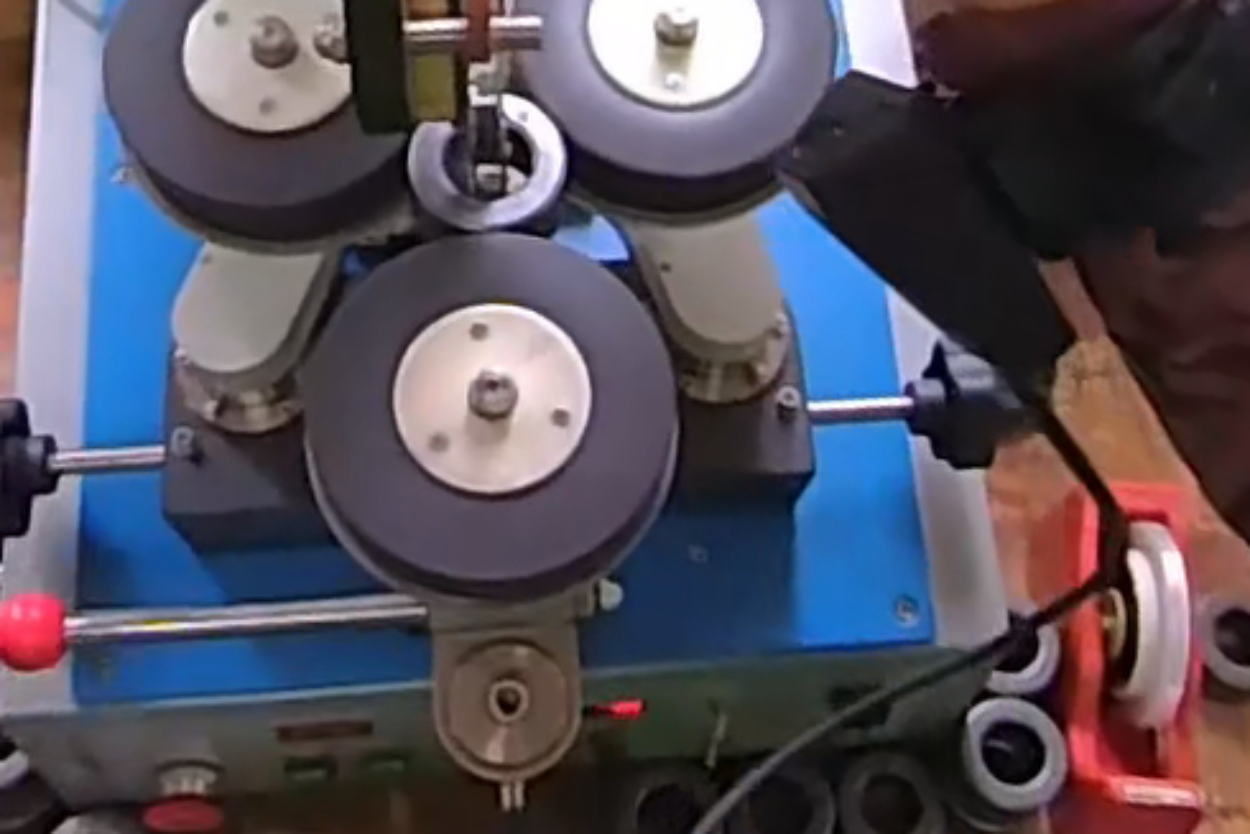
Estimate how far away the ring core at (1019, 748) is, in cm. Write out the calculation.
Opposite edges: (1010, 696), (1010, 816)
Physical span ≈ 6.6 cm
Apparent span = 816 − 696 = 120 px
Focal length ≈ 1580 px
Depth = focal length × physical span ÷ apparent span = 1580 × 6.6 ÷ 120 = 86.9 cm
